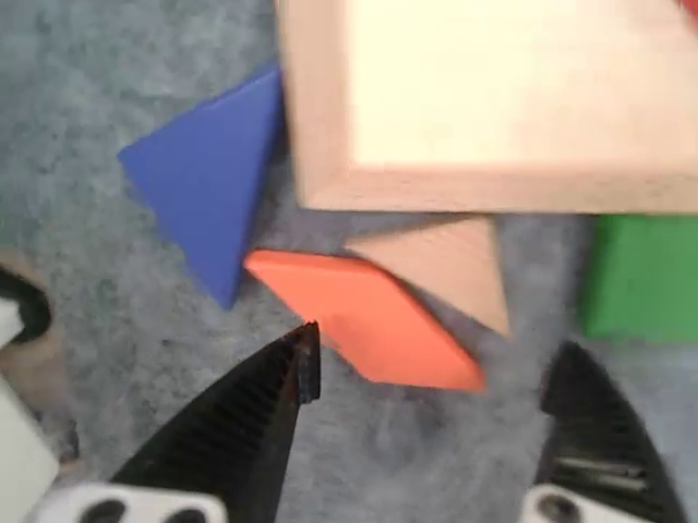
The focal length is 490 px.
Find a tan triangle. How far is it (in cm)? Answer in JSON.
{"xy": [447, 267], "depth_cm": 12.5}
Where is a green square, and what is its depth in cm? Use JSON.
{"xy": [644, 278], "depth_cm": 12.5}
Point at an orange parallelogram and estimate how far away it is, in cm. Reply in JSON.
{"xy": [371, 320], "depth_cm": 13.4}
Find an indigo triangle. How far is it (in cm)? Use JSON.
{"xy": [213, 175], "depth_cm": 11.7}
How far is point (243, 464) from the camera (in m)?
0.083
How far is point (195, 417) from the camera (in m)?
0.090
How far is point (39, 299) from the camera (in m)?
0.145
